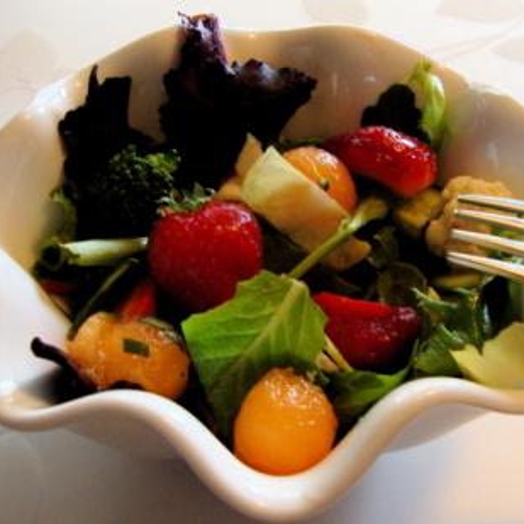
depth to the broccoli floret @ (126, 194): 34.0 cm
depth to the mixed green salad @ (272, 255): 34.5 cm
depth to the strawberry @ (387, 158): 34.7 cm
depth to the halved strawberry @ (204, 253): 32.2 cm
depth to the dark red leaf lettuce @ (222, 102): 36.1 cm
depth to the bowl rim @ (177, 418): 26.9 cm
